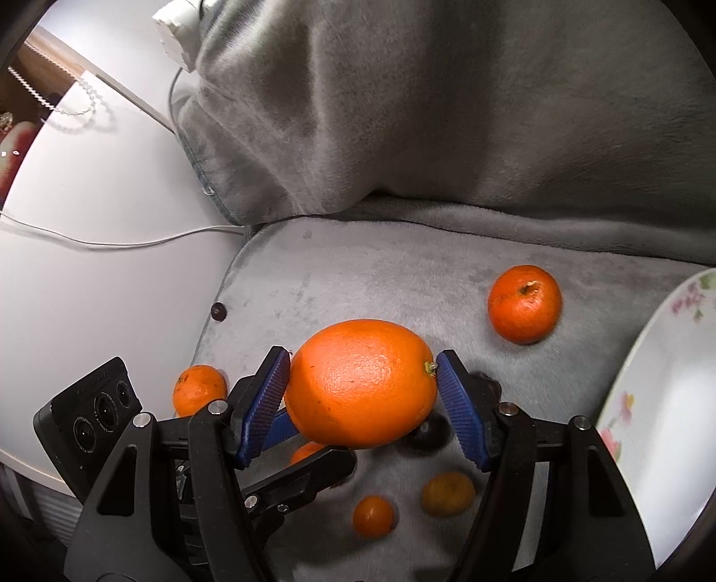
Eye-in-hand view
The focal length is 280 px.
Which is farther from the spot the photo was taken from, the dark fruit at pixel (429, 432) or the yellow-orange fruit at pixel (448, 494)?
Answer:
dark fruit
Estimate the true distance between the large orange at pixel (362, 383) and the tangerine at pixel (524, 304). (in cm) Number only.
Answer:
8.2
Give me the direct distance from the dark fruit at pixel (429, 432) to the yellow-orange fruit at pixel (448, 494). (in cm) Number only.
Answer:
3.7
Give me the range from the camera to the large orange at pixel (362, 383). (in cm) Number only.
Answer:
10.7
